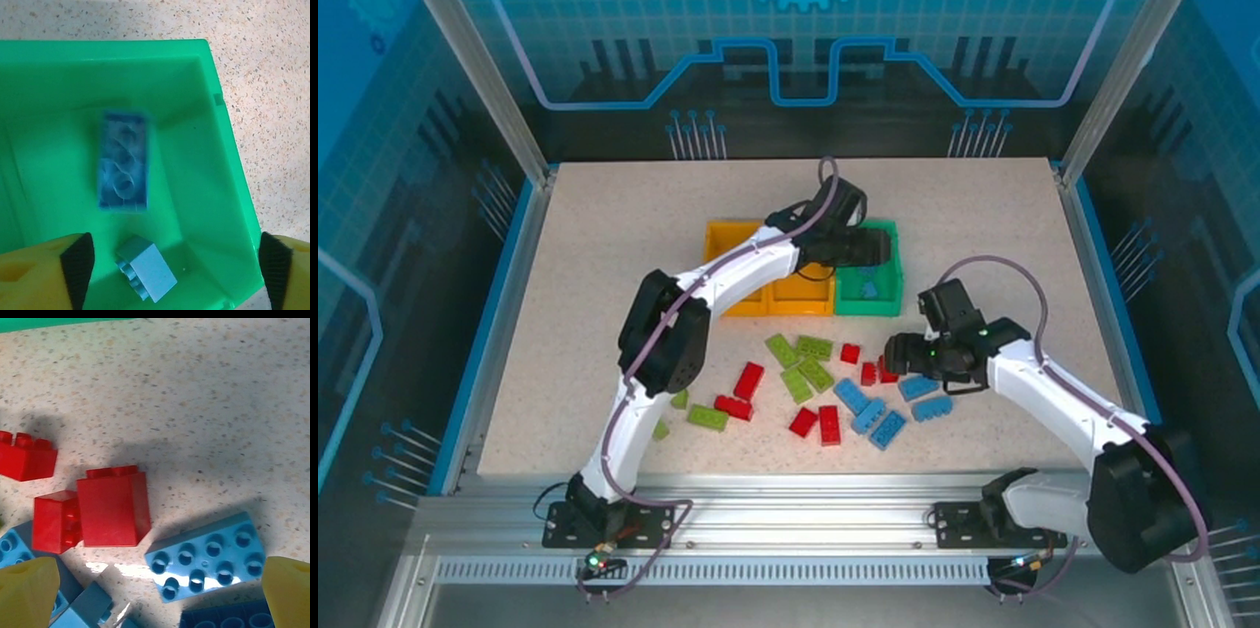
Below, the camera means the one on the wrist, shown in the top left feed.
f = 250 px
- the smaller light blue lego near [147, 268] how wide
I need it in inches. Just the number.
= 1.0
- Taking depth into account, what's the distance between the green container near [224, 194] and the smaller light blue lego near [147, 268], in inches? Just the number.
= 2.6
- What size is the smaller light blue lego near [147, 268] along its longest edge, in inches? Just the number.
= 1.7
